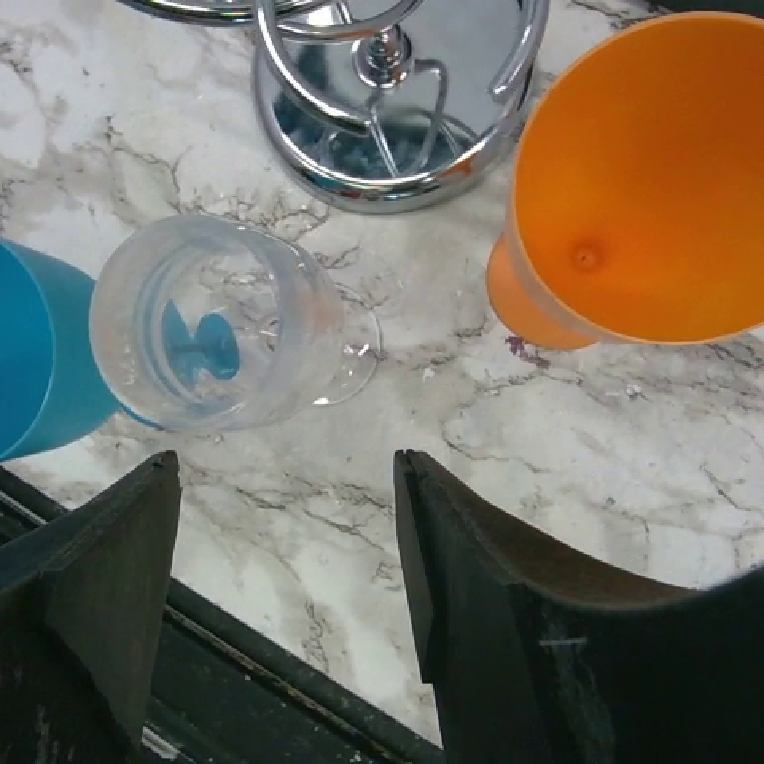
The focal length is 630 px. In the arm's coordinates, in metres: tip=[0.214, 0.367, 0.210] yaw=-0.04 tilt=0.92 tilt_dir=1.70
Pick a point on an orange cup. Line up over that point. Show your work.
Orange cup: at (664, 214)
Going straight down, the gripper lands at: (384, 433)
Error right in the picture ≈ 0.115 m
Error up in the picture ≈ 0.082 m
Picture right, in the arm's axes = (cos(yaw), sin(yaw)) = (cos(-0.04), sin(-0.04)) = (0.999, -0.040)
Picture up, in the arm's axes = (-sin(yaw), cos(yaw)) = (0.040, 0.999)
Move = error right × picture right + error up × picture up = 0.115 × (0.999, -0.040) + 0.082 × (0.040, 0.999) = (0.118, 0.077) m
Goal = tip + move = (0.214, 0.367) + (0.118, 0.077) = (0.332, 0.444) m
Distance to move = √(0.118² + 0.077²) = 0.141 m
Already lined up (within 0.02 m)? 0.141 ≥ 0.02, so no
